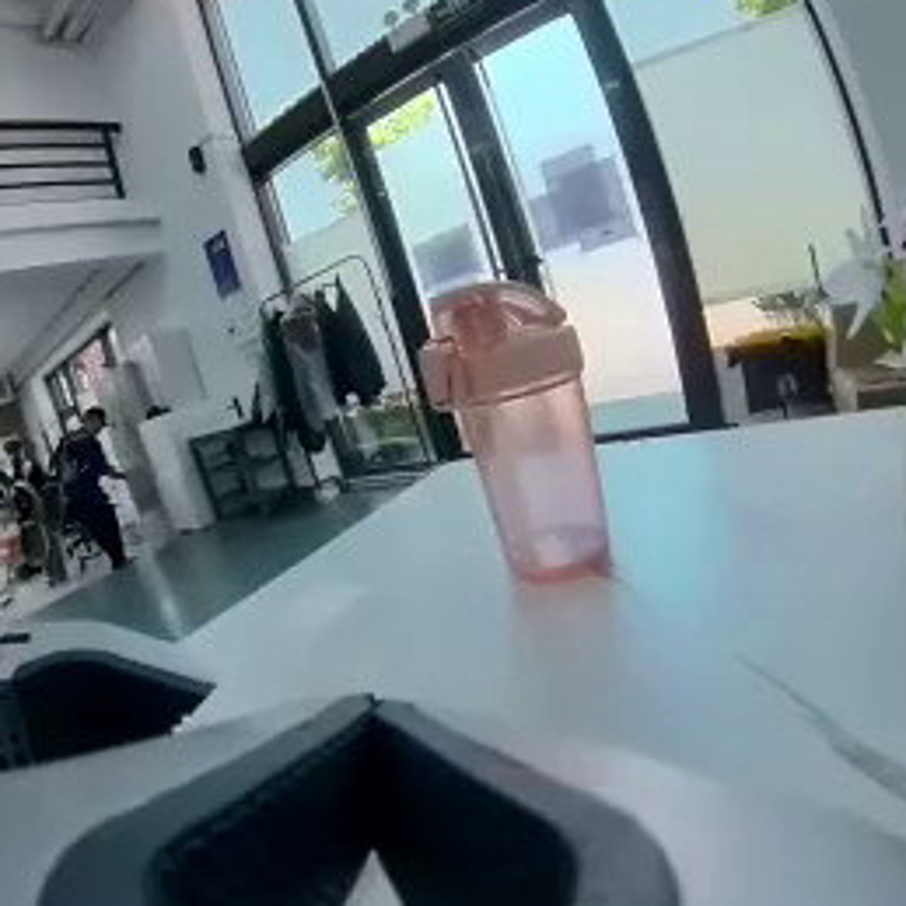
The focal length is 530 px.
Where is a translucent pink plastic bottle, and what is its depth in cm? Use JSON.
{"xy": [501, 362], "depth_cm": 27.0}
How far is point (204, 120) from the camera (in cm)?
332.5
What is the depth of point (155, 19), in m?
3.272
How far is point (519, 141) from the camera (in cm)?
245.7
